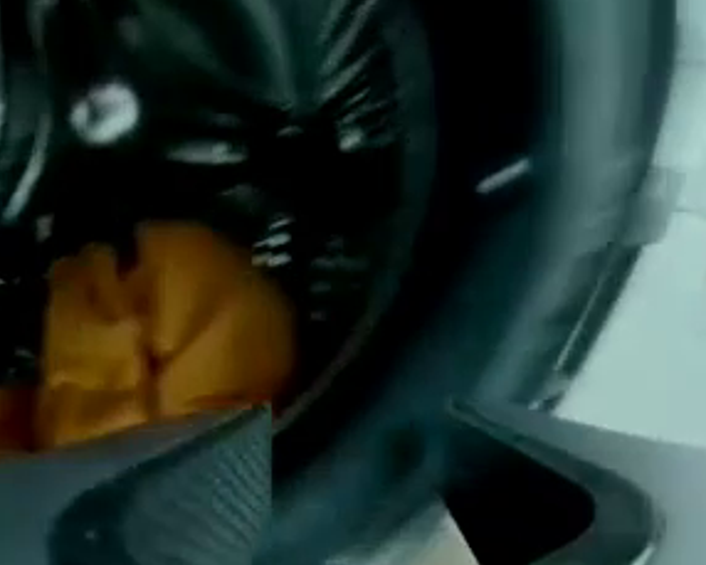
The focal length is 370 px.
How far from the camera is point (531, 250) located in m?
0.145

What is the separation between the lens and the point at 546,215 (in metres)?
0.136

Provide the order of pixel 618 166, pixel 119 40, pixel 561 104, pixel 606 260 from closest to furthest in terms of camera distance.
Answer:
pixel 561 104 → pixel 618 166 → pixel 606 260 → pixel 119 40

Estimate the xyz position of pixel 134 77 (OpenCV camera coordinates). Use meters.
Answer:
(-0.272, -0.243, 0.375)

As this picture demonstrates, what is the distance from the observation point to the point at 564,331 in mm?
205

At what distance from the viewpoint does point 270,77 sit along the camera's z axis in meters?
0.451

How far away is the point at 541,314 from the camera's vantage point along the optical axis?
173 mm

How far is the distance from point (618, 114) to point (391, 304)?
0.536 feet

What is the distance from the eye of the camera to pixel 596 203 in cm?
14.8

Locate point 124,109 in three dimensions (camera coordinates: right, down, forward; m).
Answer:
(-0.289, -0.208, 0.392)

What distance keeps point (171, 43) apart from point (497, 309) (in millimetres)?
461

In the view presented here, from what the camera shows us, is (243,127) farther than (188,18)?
Yes

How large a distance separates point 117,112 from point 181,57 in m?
0.106

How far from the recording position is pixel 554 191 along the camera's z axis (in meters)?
0.129

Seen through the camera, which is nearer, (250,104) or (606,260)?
(606,260)

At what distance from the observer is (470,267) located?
0.181 meters

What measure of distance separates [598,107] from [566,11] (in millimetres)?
45
